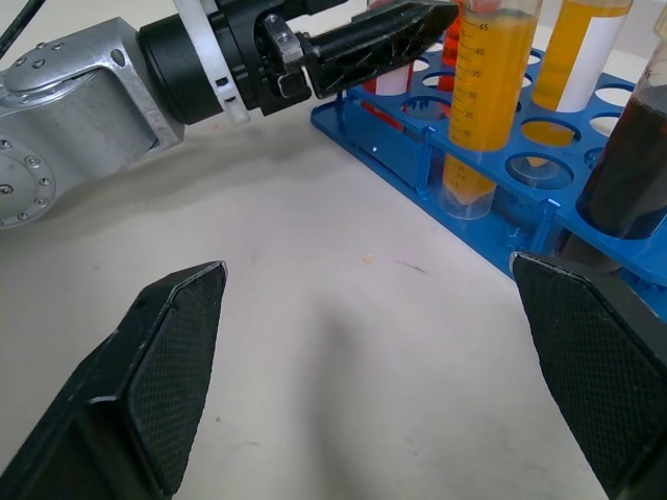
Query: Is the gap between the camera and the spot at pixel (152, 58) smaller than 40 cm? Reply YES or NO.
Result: YES
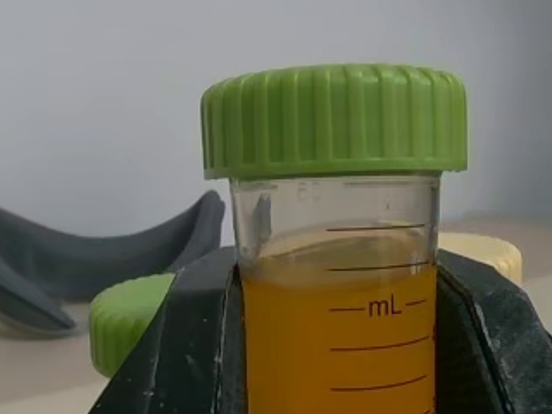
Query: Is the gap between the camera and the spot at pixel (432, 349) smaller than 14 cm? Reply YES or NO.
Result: YES
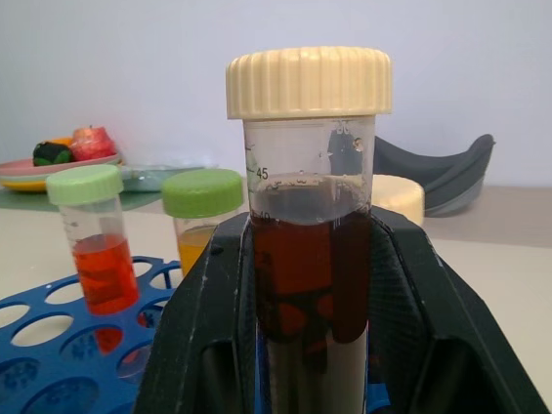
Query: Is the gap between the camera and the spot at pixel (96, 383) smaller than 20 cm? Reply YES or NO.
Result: YES
